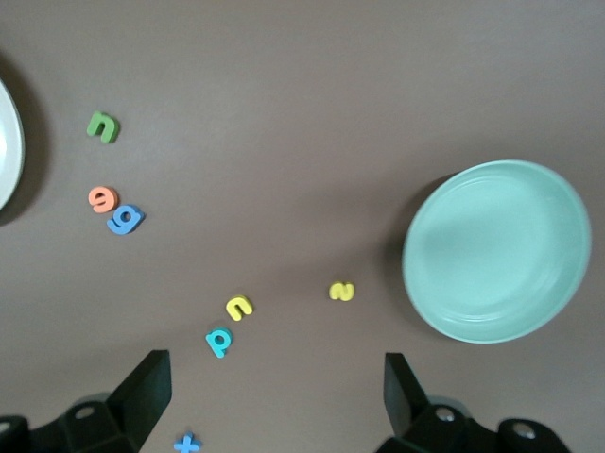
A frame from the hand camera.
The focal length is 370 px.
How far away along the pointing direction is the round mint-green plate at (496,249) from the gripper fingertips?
Around 23.4 cm
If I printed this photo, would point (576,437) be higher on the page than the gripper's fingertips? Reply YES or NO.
NO
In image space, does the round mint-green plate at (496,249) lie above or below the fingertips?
Above
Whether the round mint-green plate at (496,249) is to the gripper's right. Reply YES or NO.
YES
